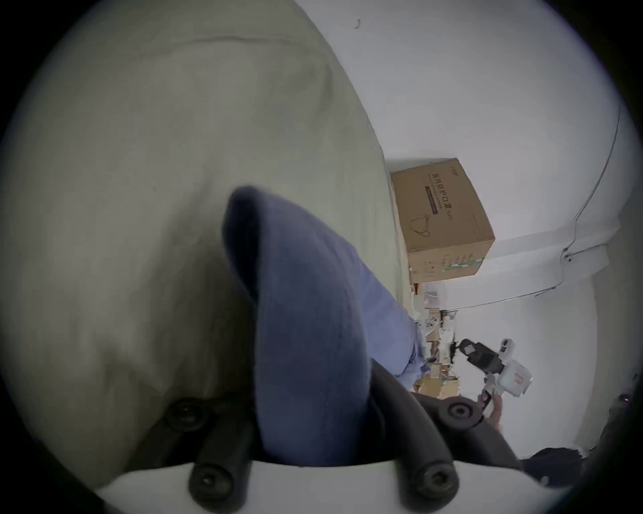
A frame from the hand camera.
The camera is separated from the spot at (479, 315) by 222 centimetres.
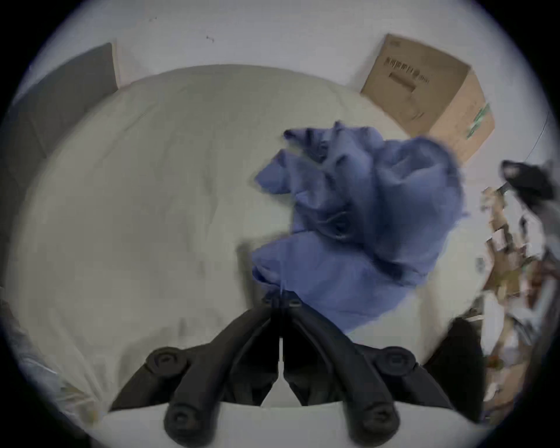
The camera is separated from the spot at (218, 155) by 19 centimetres.
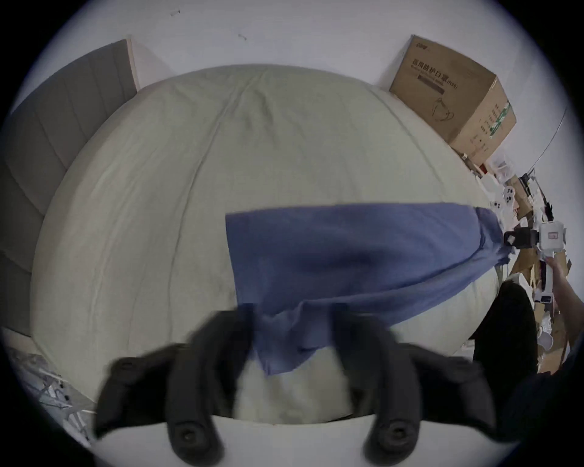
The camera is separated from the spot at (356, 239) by 18 centimetres.
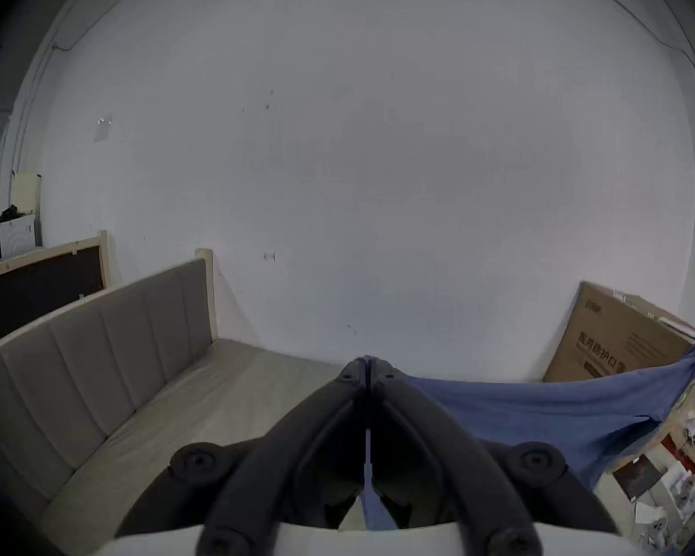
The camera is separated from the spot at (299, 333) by 91 centimetres.
